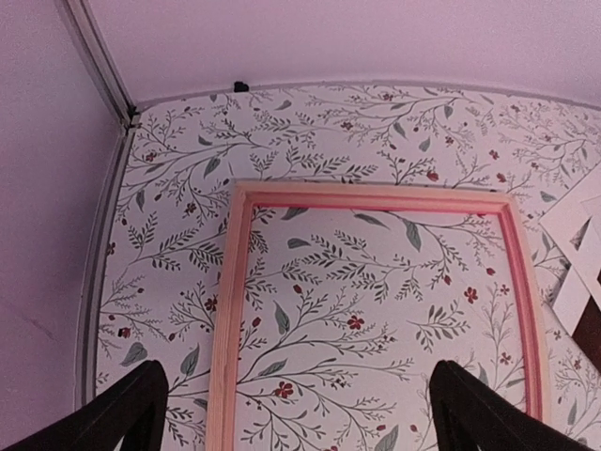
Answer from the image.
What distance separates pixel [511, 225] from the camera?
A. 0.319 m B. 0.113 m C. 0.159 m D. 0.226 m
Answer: A
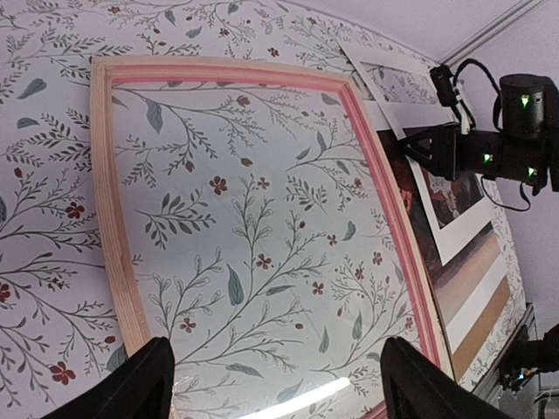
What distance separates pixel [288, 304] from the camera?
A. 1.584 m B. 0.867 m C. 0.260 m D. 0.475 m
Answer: C
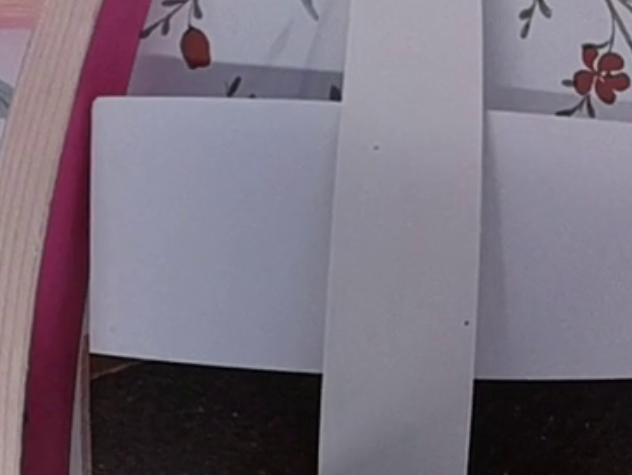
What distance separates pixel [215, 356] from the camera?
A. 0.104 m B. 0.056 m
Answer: A
